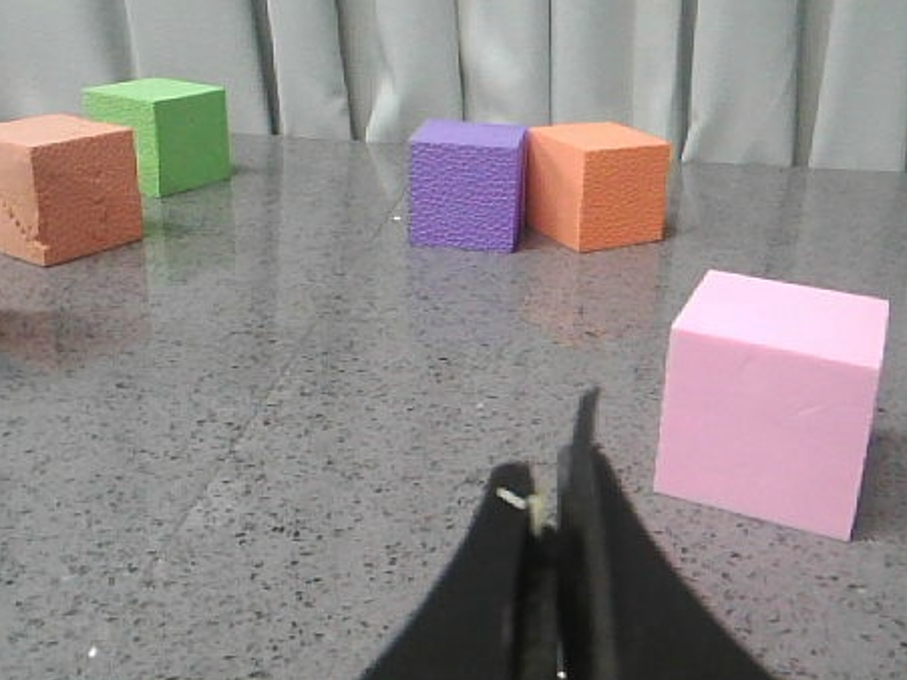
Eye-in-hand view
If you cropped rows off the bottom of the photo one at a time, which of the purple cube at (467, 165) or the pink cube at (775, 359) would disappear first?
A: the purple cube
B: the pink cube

B: the pink cube

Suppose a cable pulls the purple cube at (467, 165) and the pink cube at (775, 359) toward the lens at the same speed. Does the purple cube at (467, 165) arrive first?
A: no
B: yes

A: no

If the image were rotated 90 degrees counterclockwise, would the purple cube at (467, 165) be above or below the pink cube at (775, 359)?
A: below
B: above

A: below

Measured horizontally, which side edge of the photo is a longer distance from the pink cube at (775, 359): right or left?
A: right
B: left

B: left

